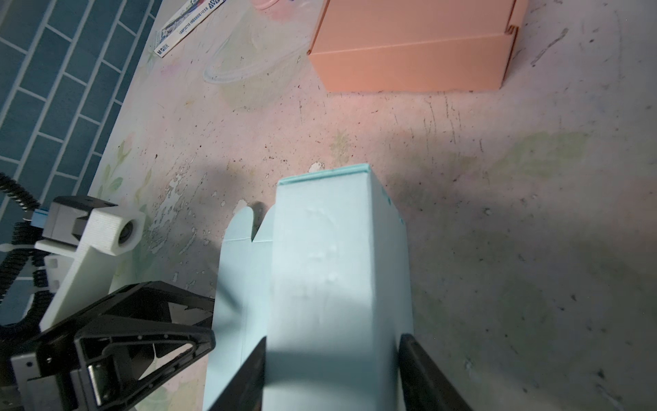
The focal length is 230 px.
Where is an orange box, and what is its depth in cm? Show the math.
Location: (384, 45)
Edges: (310, 45), (513, 45)
Size in the image = 513 − 310 = 203 px
Real size ≈ 14.7 cm
Distance from the camera = focal length × real size / size in the image = 230 × 14.7 / 203 = 16.7 cm
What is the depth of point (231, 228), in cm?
25.3
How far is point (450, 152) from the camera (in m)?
0.17
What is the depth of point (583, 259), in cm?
12.7
